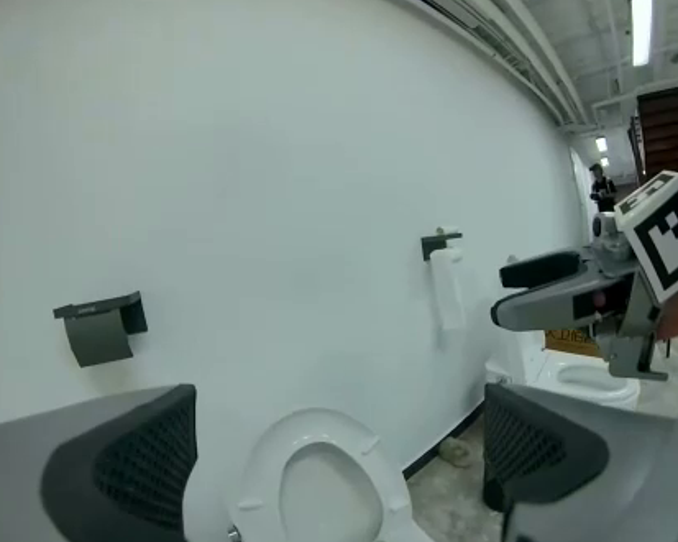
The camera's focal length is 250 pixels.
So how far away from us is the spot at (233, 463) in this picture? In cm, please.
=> Its depth is about 58.8 cm.
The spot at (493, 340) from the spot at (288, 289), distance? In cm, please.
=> roughly 130.8 cm
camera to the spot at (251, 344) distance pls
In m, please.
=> About 0.640 m.
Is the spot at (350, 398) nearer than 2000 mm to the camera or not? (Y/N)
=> Y.
